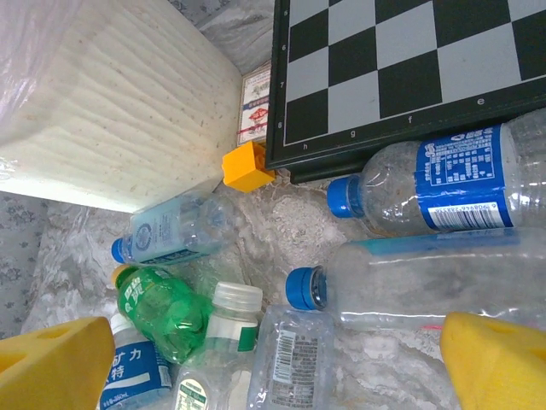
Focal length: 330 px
[request] What's the spacing between the jaw tips and the blue cap at column 344, row 201? Tell me briefly.
[reply] 15.5 cm.
[request] Am I, at my fingertips, closer than 29 cm to the blue-labelled bottle at column 186, row 228?
[reply] Yep.
[request] Is the green bottle at column 169, row 313 positioned to the left or right of the gripper in this frame? Tell me briefly.
[reply] Left for the green bottle at column 169, row 313.
